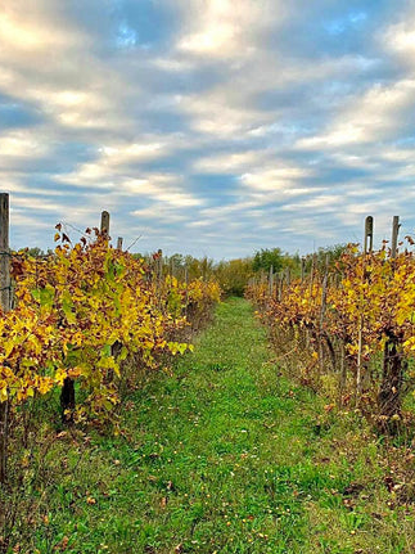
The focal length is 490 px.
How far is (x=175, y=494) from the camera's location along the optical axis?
4435 mm

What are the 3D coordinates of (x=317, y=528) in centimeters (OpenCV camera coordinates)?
(89, 203, 377)

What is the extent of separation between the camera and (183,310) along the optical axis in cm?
1588

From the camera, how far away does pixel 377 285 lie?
21.2ft

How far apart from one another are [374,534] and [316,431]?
8.34 feet

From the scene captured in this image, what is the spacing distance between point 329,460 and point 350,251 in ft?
10.8

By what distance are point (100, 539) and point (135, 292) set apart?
12.5 feet

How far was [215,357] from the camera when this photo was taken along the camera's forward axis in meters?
11.4

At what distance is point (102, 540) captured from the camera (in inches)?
137

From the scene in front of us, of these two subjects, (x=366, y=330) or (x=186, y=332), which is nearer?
(x=366, y=330)

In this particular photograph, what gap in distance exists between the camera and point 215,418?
6679 millimetres

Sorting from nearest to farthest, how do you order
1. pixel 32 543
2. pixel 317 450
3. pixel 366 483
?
pixel 32 543 → pixel 366 483 → pixel 317 450

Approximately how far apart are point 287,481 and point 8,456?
8.55ft

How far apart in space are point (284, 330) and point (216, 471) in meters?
9.18

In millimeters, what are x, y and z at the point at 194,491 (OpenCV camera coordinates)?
(-121, 2013, 4444)

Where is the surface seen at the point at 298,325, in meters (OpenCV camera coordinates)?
(2.22, 1.20, 11.86)

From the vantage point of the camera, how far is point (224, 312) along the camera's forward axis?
1061 inches

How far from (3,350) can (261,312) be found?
18.3 meters

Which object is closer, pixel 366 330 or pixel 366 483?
pixel 366 483

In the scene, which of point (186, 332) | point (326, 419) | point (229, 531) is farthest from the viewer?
point (186, 332)

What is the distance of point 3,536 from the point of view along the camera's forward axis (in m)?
3.04

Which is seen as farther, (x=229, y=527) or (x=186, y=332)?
(x=186, y=332)

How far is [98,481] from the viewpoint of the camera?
14.5 feet
